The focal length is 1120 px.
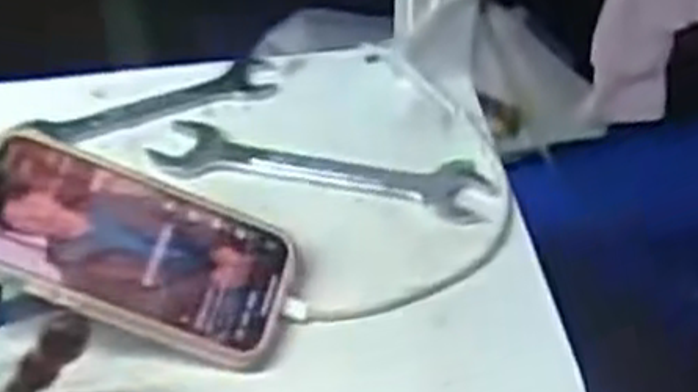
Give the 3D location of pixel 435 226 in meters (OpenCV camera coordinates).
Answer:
(0.045, 0.016, 0.585)

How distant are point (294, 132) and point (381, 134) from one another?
0.049 meters

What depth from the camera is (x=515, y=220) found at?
0.580 metres

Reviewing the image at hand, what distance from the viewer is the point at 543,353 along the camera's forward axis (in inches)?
20.34

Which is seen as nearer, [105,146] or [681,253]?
[105,146]

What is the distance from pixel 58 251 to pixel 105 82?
16.1cm

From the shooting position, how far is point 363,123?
64.2 centimetres

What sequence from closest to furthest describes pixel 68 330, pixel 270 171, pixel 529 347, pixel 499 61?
pixel 68 330
pixel 529 347
pixel 270 171
pixel 499 61

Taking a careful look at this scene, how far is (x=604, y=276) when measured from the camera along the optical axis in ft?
3.766

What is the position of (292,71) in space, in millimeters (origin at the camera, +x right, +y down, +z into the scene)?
(-33, -73, 663)

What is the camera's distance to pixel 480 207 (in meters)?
0.589

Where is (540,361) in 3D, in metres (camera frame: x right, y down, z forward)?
(0.089, 0.077, 0.513)

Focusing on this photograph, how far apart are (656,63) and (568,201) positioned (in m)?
0.166

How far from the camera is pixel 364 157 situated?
23.85 inches

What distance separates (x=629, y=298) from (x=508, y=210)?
62.8 cm

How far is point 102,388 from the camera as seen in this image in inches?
20.34

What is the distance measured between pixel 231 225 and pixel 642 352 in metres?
0.750

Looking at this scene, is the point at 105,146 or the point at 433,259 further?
the point at 105,146

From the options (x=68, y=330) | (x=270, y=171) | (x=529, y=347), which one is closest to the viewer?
(x=68, y=330)

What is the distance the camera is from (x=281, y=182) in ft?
1.960

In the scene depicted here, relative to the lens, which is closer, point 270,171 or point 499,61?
point 270,171

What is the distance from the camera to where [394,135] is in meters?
0.631
